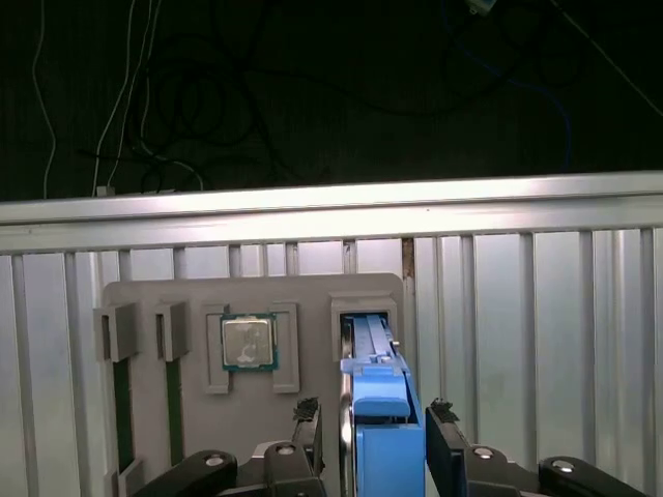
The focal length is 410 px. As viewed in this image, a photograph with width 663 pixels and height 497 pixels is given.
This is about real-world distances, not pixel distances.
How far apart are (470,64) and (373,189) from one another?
986 mm

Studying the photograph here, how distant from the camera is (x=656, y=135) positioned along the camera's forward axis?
1.080 m

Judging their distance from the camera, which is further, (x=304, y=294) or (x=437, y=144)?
(x=437, y=144)

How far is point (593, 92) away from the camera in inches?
42.31

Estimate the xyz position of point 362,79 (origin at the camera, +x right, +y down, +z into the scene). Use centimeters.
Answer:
(8.3, -46.7, 109.3)

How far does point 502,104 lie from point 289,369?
1061 mm

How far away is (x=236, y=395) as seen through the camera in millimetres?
279

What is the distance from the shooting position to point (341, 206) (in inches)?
11.05

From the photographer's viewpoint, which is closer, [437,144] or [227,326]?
[227,326]

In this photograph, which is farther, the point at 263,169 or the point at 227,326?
the point at 263,169

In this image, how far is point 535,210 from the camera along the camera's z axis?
275 mm

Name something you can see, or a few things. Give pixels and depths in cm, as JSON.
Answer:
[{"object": "disk", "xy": [378, 386], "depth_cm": 12.5}, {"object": "processor chip", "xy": [250, 343], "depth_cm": 26.6}, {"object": "grey holder tray", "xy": [312, 291], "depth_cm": 27.6}]

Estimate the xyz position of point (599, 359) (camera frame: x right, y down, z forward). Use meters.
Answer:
(0.183, 0.073, 0.277)

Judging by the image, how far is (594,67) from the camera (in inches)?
42.12

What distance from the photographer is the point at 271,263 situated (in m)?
0.283

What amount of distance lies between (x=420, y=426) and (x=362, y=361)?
0.103 ft

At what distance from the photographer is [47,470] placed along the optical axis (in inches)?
11.69

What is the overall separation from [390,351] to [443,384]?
0.455 ft
